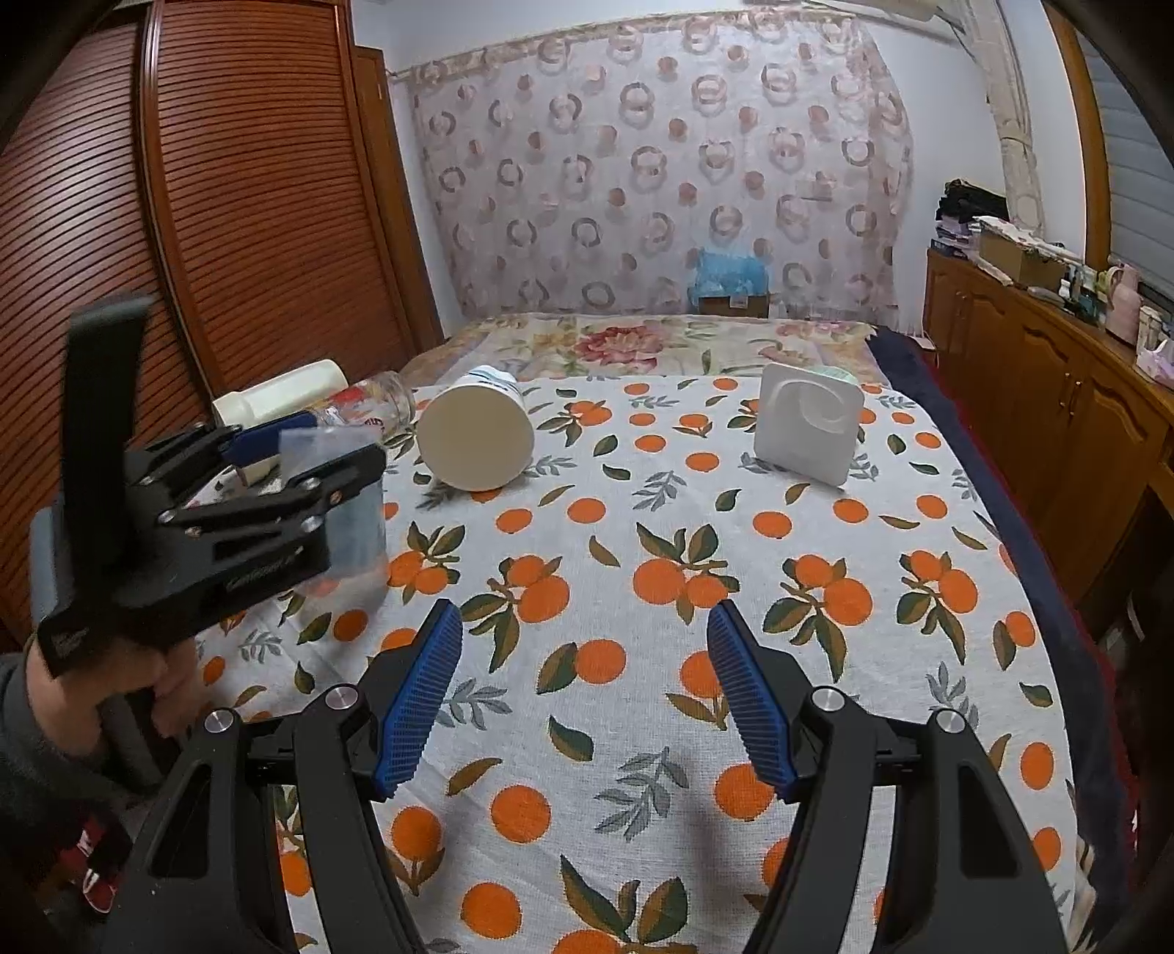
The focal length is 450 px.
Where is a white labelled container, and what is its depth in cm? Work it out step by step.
Pixel: (475, 435)
Opposite edges: (446, 389), (512, 479)
Apparent size = sqrt((512 - 446)^2 + (479 - 389)^2) = 112 px
Real size: about 6.8 cm
Depth = focal length * real size / apparent size = 450 * 6.8 / 112 = 27.3 cm
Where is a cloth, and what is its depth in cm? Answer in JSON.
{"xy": [527, 346], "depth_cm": 127.3}
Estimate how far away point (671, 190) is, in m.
1.645
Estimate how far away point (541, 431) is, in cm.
33.3
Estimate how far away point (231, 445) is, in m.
0.169
